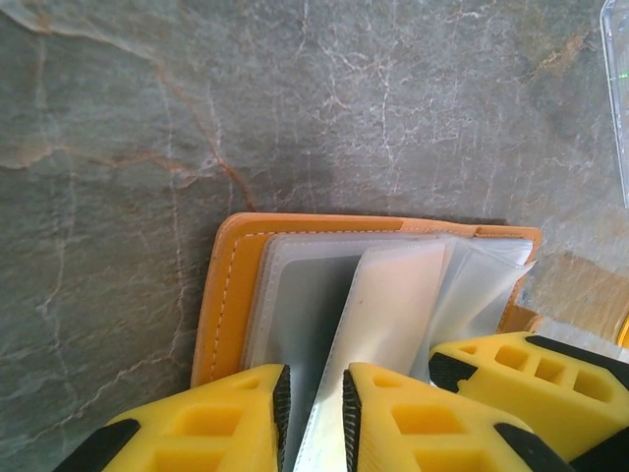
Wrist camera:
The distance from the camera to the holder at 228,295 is 0.079 metres.
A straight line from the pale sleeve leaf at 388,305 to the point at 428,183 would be 0.040 metres long.
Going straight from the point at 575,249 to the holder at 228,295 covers 0.253 metres.
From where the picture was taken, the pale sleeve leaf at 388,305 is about 0.112 metres away.
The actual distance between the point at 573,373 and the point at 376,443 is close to 0.104 metres.
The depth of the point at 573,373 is 0.128 metres.
